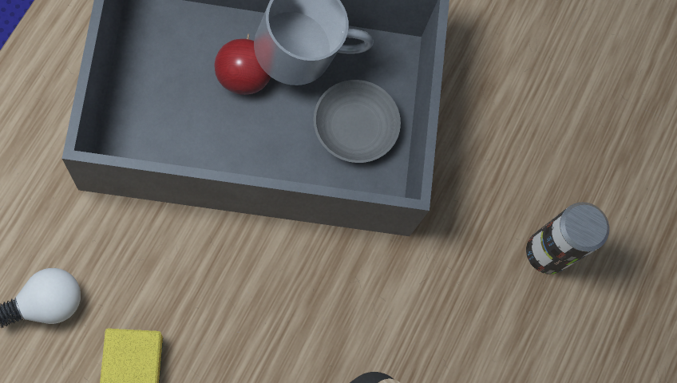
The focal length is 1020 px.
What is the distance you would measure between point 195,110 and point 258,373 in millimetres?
312

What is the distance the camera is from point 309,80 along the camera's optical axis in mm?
1137

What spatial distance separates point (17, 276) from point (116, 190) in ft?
0.467

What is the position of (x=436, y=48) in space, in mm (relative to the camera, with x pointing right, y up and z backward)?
(107, 156, -1108)

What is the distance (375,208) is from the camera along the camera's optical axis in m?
1.075

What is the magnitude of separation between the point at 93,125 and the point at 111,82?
8.0cm

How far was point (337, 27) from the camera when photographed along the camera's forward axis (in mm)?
1124

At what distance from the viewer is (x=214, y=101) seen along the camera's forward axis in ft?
3.899

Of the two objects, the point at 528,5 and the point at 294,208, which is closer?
the point at 294,208

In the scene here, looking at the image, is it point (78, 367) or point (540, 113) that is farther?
point (540, 113)

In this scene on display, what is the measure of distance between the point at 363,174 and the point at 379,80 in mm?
119

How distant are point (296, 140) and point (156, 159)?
6.43 inches

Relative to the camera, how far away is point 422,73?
46.51 inches

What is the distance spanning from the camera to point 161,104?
1.181 metres

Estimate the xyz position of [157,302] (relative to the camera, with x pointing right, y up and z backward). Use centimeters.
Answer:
(-20.0, -12.2, -112.2)

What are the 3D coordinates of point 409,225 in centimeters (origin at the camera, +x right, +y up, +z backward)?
(7.9, -3.8, -112.5)

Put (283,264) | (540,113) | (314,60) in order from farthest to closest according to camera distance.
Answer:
(540,113), (283,264), (314,60)

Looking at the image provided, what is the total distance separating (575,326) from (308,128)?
15.11 inches

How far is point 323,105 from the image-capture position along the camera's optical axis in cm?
118.6

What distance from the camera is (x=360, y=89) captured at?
1.197 m

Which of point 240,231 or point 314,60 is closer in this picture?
point 314,60

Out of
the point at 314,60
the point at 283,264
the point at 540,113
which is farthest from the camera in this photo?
the point at 540,113

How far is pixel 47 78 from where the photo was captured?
3.863 feet
